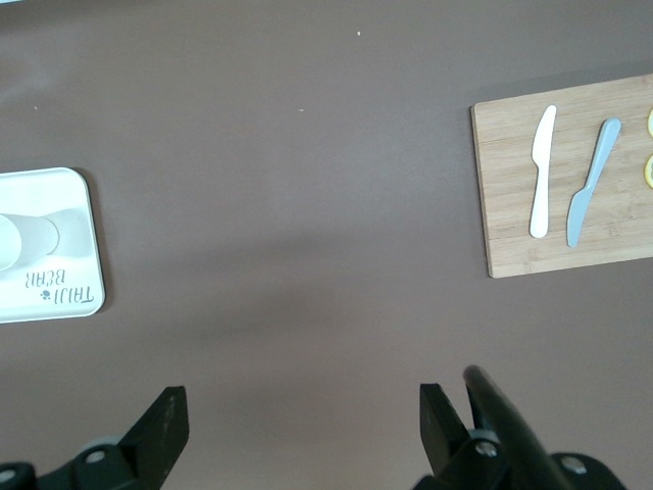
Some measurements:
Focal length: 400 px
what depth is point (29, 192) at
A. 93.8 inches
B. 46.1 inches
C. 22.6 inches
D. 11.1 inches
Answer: C. 22.6 inches
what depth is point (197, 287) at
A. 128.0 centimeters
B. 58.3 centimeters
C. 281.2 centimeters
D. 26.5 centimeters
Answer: B. 58.3 centimeters
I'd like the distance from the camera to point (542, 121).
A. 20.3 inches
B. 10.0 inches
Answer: A. 20.3 inches
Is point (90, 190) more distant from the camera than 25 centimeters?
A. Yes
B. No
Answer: A. Yes
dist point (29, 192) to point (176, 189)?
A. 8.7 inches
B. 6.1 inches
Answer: A. 8.7 inches
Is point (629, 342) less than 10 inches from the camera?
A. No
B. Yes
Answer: A. No
